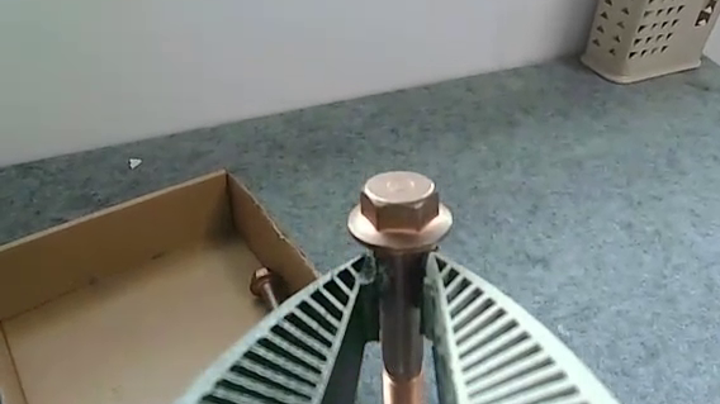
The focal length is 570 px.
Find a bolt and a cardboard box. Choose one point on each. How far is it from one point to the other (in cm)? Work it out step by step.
Bolt: at (266, 281), depth ≈ 35.5 cm
Cardboard box: at (124, 298), depth ≈ 35.2 cm
Gap across the image ≈ 8.7 cm
Depth gap = 35.5 - 35.2 = 0.3 cm
Distance = √(gap across the image² + depth gap²) = √(8.7² + 0.3²) = 8.7 cm
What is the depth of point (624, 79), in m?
0.635
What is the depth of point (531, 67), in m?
0.648
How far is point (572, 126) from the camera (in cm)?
56.2
